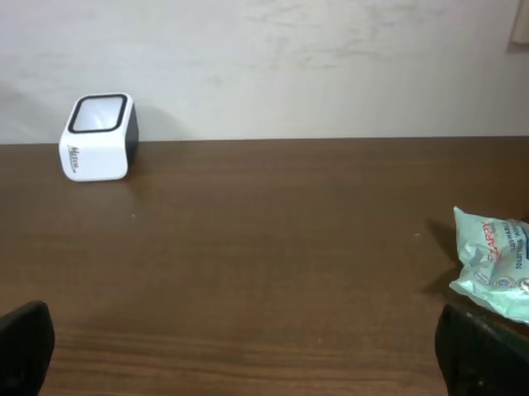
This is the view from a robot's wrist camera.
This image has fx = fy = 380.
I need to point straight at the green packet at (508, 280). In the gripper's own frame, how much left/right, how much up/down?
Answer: right: 0.203 metres; down: 0.115 metres
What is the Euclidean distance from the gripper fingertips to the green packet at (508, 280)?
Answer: around 0.283 metres
